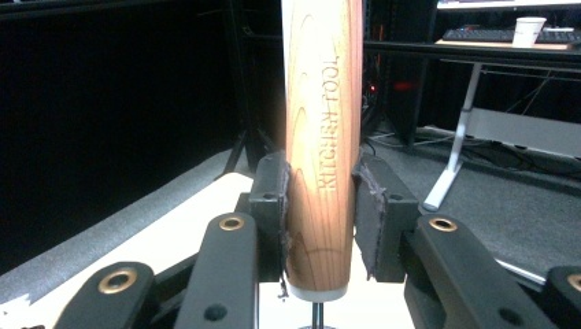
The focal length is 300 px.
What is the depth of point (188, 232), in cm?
57.1
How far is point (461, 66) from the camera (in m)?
1.772
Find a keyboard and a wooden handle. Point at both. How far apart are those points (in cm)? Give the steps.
Keyboard: pixel (465, 36), depth ≈ 116.1 cm
Wooden handle: pixel (324, 25), depth ≈ 9.0 cm
Offset across the image ≈ 82.6 cm
Depth offset = 116.1 - 9.0 = 107.1 cm
Total distance = sqrt(offset across the image^2 + depth offset^2) = sqrt(82.6^2 + 107.1^2) = 135.3 cm
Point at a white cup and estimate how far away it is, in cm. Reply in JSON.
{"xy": [529, 23], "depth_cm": 92.9}
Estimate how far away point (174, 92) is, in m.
1.422
